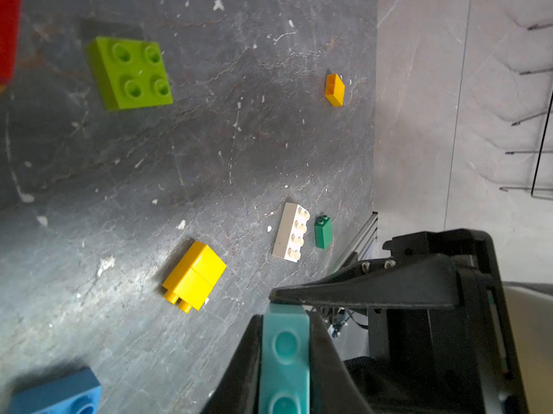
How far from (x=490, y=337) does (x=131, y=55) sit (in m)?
0.20

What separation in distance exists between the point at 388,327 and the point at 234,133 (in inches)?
7.20

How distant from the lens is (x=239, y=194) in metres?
0.23

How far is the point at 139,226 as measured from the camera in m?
0.16

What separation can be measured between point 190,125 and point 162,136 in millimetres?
24

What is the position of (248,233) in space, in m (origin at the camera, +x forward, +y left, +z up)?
(0.245, 0.029, -0.026)

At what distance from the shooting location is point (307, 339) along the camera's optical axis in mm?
72

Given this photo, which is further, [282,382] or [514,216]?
[514,216]

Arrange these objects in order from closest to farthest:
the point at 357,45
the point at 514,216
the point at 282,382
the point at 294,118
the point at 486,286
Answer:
the point at 282,382 → the point at 486,286 → the point at 294,118 → the point at 357,45 → the point at 514,216

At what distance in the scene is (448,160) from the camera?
22.52 inches

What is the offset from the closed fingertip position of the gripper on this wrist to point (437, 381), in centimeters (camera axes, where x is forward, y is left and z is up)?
(0.5, -6.7, -2.5)

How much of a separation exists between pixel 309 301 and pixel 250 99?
19.0 cm

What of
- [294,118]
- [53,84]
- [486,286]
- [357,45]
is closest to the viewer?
[486,286]

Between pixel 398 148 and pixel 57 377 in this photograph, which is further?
pixel 398 148

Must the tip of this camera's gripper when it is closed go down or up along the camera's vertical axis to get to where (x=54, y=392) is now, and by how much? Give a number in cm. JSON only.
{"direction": "down", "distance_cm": 4.2}

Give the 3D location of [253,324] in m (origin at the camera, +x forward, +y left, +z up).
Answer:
(0.086, 0.008, -0.040)

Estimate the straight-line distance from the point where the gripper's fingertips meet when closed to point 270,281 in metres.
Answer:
0.19

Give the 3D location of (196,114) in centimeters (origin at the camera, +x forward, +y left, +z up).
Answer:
(18.0, 6.2, 6.8)

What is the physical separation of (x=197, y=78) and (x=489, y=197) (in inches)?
27.09

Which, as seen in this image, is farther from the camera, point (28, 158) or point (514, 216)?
point (514, 216)

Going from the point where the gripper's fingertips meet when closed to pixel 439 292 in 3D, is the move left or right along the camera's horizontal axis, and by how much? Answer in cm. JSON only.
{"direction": "right", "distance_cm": 6.5}

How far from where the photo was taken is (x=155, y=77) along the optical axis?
0.14 metres

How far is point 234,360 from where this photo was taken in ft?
0.23

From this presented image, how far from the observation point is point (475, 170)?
0.55m

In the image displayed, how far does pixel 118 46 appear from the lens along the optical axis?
0.12 m

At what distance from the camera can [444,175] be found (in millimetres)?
586

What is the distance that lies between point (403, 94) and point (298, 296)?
66.5 centimetres
